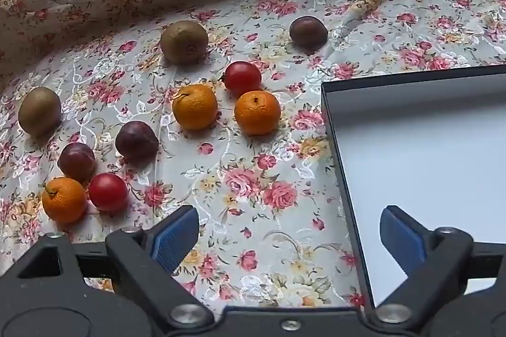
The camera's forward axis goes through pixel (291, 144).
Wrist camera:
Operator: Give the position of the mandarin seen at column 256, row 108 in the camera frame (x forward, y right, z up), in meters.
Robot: [0.296, -0.031, 0.018]
